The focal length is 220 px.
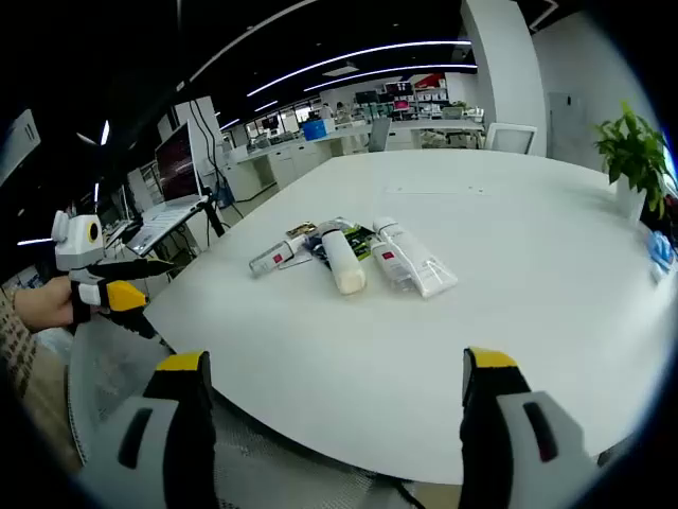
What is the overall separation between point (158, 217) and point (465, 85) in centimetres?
631.7

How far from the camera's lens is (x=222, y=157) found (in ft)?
10.84

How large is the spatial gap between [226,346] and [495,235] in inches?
18.71

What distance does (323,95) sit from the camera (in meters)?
4.55

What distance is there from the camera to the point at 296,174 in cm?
283.8

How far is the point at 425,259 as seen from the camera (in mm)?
300

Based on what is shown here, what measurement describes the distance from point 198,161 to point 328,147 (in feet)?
8.82

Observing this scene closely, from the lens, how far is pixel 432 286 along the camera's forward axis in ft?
0.88

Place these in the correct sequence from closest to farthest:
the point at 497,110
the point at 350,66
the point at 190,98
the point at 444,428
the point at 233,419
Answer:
the point at 444,428 < the point at 233,419 < the point at 497,110 < the point at 190,98 < the point at 350,66

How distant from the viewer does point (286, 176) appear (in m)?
2.93

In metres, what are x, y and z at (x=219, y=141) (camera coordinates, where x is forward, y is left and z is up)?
(3.644, 2.355, 2.284)

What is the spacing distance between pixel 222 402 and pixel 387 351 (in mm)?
206

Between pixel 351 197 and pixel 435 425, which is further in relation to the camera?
pixel 351 197

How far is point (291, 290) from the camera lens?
0.34 meters

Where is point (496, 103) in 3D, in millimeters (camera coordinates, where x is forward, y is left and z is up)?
(1480, -1698, 1603)

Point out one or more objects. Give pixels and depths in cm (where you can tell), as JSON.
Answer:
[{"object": "cream-coloured tube", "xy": [343, 261], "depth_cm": 30.7}, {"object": "slim tube", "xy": [274, 256], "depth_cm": 39.8}, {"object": "white table", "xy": [530, 319]}]

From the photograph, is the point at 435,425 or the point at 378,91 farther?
the point at 378,91

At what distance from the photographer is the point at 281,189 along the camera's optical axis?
3.13m
